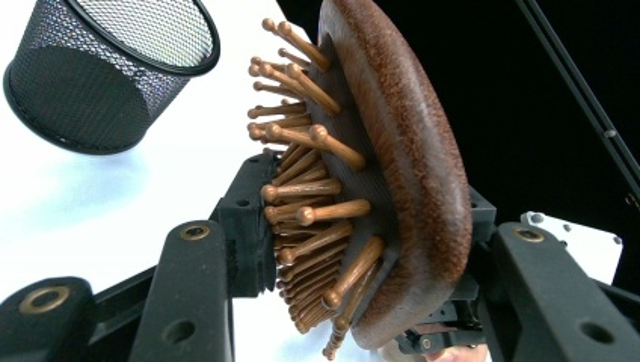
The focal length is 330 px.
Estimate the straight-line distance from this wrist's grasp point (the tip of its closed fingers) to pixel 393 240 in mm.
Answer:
40

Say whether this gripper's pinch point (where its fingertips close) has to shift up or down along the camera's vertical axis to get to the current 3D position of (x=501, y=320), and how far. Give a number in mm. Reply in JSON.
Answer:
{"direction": "down", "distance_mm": 29}

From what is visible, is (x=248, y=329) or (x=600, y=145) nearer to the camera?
(x=248, y=329)

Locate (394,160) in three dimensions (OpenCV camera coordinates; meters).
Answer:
(0.015, -0.004, 0.066)

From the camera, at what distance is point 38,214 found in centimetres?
18.1

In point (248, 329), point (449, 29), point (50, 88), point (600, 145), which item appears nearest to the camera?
point (50, 88)

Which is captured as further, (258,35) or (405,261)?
(258,35)

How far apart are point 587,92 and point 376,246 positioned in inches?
42.87

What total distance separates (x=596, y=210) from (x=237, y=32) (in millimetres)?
1042

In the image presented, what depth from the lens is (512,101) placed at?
985mm

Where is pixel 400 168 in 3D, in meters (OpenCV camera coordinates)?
(0.016, -0.003, 0.065)

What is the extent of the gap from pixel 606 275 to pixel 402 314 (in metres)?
0.202

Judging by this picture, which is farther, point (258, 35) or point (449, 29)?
point (449, 29)

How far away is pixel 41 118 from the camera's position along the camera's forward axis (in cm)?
19.3

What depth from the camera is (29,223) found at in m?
0.176

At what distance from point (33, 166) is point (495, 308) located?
0.239 metres

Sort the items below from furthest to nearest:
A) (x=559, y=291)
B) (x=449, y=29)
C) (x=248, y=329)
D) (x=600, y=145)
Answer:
(x=449, y=29)
(x=600, y=145)
(x=248, y=329)
(x=559, y=291)

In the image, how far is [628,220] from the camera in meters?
0.870

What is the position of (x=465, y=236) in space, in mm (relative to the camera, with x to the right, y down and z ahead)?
(28, 10, 62)

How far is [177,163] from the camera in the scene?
0.868 feet

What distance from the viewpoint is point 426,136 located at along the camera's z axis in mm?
63

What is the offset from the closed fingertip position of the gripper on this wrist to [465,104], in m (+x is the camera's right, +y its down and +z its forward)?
(0.459, -0.247, 0.938)

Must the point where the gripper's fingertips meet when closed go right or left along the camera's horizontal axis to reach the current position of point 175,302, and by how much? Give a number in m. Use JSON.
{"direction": "left", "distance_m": 0.034}

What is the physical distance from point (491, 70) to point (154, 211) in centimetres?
106.8

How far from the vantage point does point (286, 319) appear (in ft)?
0.922

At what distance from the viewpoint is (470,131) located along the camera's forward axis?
1052mm

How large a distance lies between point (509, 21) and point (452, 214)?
1.144 meters
